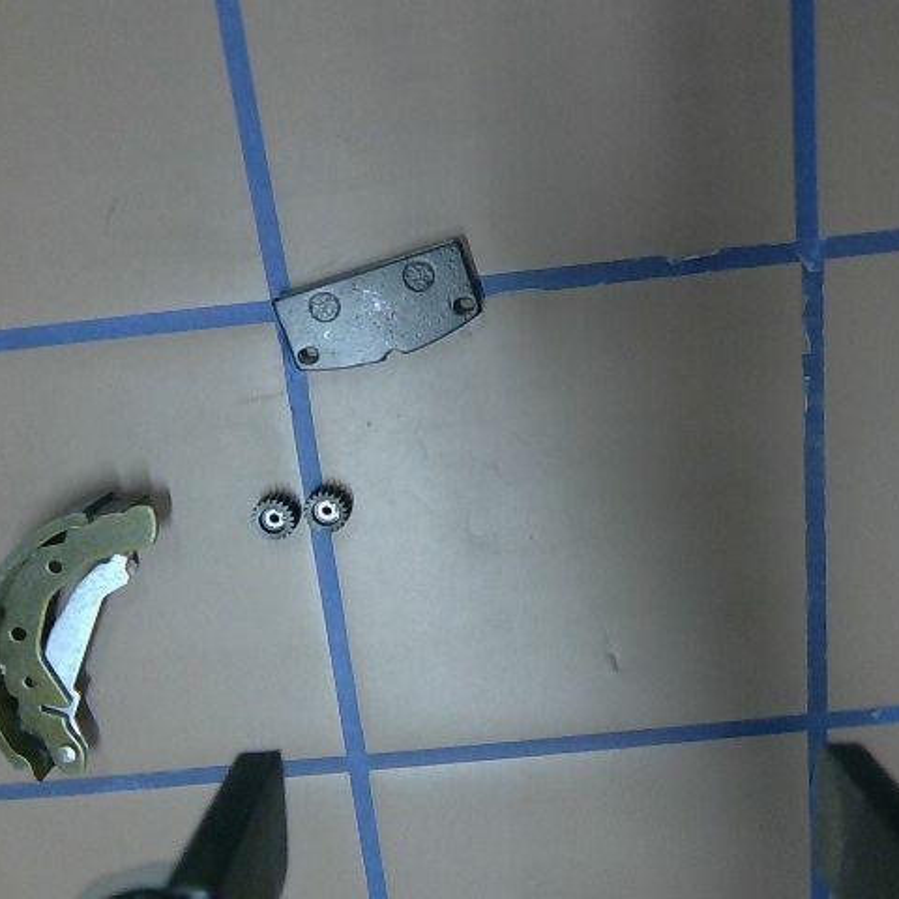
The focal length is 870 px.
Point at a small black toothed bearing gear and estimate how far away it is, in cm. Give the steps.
Pixel: (278, 514)
Edges: (260, 531), (293, 498)
Size in pixels = sqrt((293 - 260)^2 + (531 - 498)^2) = 47 px
True size ≈ 2.3 cm
Distance from the camera = focal length * true size / size in pixels = 870 * 2.3 / 47 = 42.6 cm
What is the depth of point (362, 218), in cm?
39.2
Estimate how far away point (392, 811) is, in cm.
46.7
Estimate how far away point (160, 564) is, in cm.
43.5
